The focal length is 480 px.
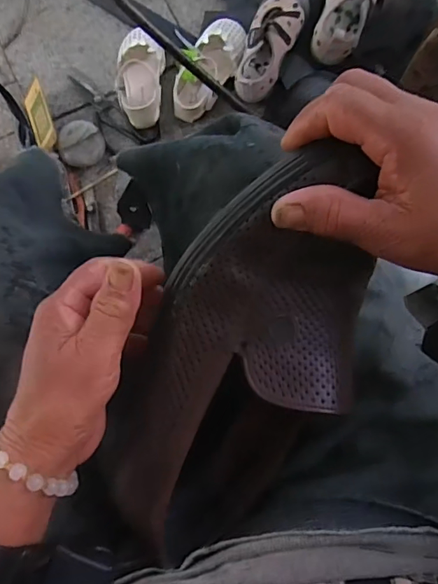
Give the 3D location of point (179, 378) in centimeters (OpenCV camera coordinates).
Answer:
(-2.2, 4.8, 27.1)

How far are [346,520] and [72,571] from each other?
0.154 m

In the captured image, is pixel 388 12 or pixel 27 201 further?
pixel 388 12

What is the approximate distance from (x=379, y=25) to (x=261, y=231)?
705 mm

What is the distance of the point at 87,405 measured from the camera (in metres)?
0.242

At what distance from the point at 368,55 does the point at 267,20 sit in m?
0.175

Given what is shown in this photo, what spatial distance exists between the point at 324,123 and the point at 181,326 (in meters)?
0.128

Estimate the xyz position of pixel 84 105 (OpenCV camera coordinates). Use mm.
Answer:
(-227, -315, 812)

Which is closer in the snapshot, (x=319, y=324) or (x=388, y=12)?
(x=319, y=324)

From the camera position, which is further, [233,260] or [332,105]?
[233,260]

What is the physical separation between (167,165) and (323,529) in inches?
11.05

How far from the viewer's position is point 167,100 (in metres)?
0.778

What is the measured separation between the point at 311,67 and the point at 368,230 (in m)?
0.641

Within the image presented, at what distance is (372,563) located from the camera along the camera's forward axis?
27.3cm

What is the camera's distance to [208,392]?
269 millimetres

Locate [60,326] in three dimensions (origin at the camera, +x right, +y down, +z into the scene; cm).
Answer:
(-8.5, 1.8, 25.5)

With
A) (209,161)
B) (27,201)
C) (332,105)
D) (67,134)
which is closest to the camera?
(332,105)

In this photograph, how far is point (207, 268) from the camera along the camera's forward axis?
25.9 cm

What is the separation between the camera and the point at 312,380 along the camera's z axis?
0.271m

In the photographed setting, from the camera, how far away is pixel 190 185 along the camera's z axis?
0.368 metres

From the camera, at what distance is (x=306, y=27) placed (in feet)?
2.524

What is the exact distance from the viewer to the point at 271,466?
0.318 metres

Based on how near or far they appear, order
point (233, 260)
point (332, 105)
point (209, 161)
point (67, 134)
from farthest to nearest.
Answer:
point (67, 134), point (209, 161), point (233, 260), point (332, 105)
